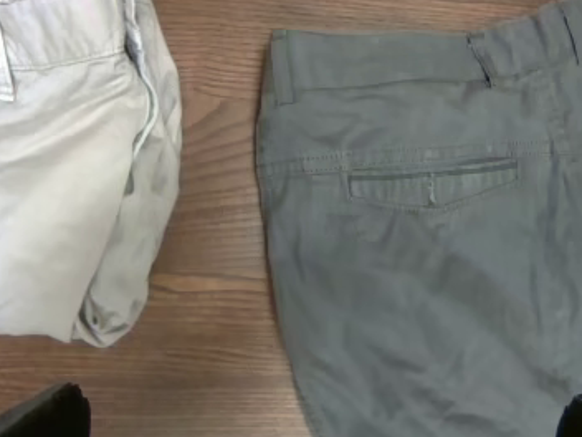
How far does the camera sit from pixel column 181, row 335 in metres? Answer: 0.377 m
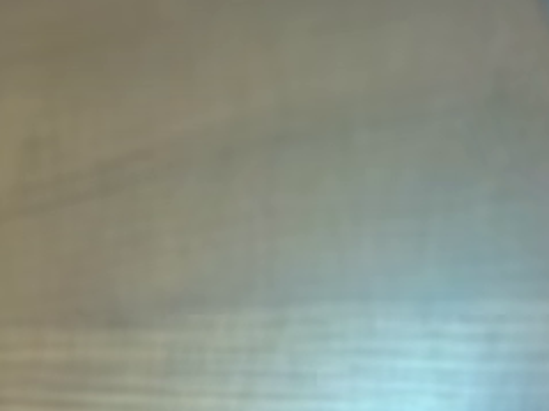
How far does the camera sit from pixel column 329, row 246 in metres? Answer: 0.397 m
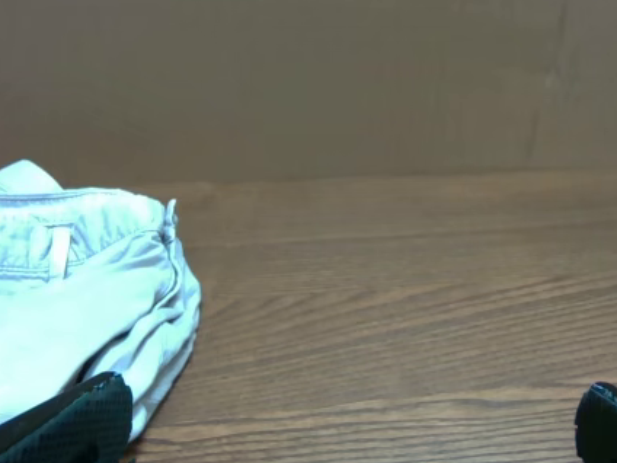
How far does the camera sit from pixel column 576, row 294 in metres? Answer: 0.396 m
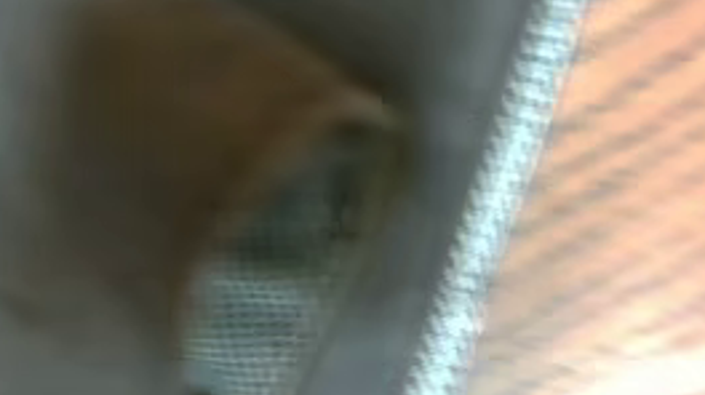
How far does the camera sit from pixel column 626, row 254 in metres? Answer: 0.190 m
